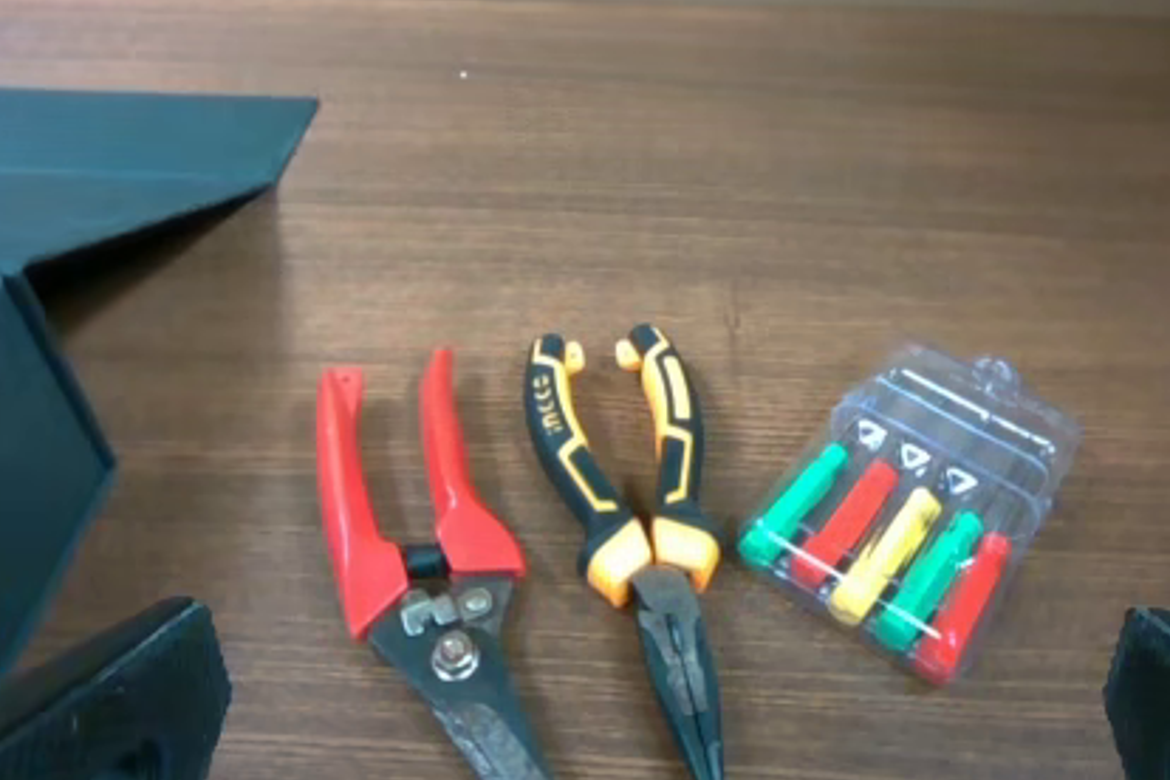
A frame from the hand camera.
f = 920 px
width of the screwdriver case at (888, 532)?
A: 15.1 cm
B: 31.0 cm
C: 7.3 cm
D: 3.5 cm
C
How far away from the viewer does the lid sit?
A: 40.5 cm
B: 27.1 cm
A
